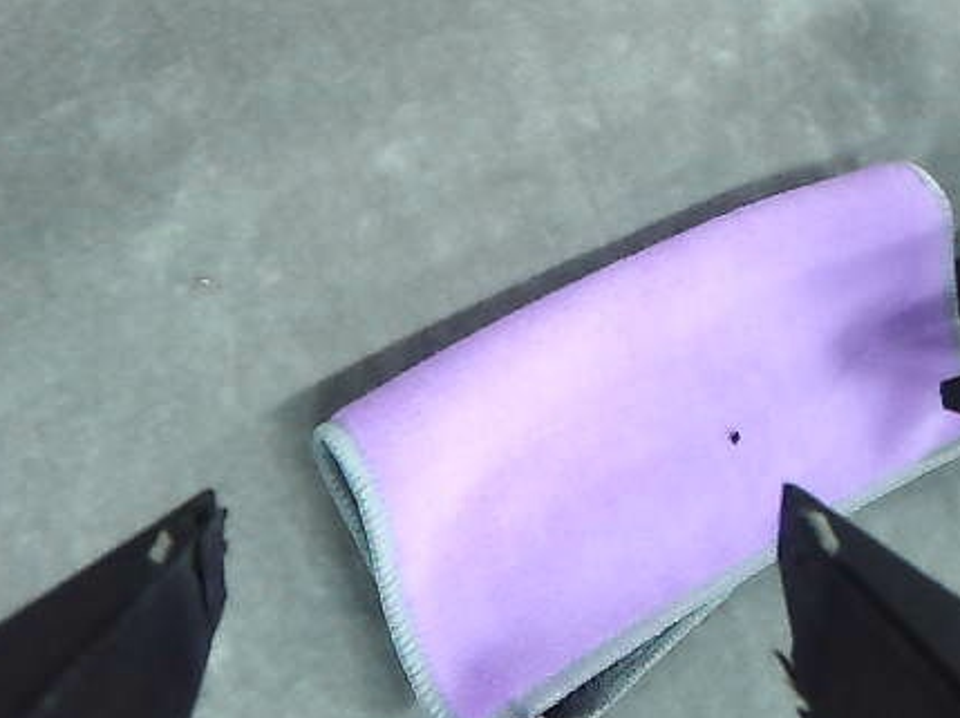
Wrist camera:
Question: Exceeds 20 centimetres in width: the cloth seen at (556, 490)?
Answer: No

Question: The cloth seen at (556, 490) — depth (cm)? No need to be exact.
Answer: 30

